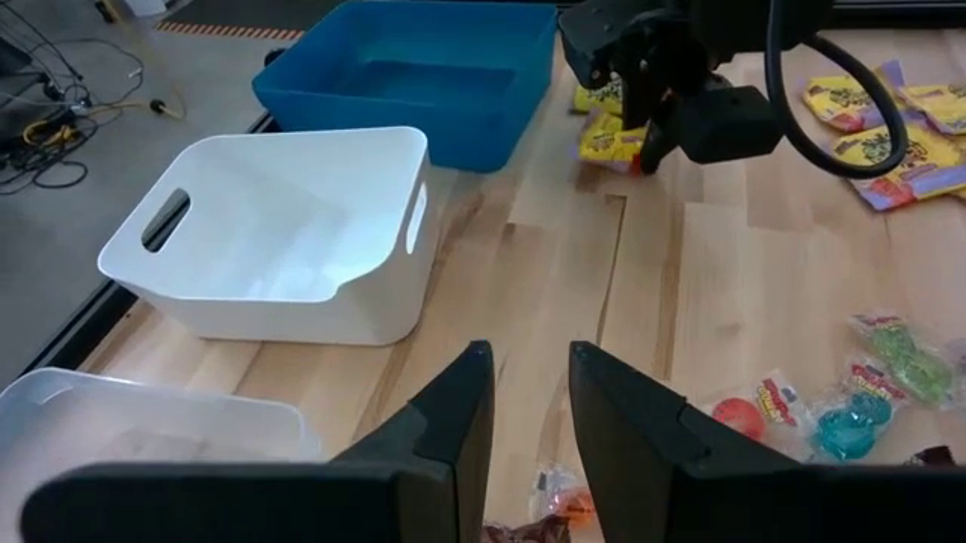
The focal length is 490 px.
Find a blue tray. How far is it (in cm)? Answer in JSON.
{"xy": [433, 67], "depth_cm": 56.4}
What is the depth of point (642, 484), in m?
0.068
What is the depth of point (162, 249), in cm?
34.6
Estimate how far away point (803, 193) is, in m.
0.365
